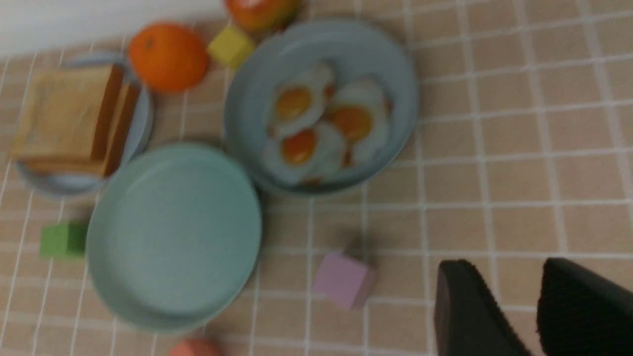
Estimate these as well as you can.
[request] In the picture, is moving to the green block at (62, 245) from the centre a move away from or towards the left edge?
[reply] towards
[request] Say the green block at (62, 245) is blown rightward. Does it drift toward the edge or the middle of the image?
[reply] the middle
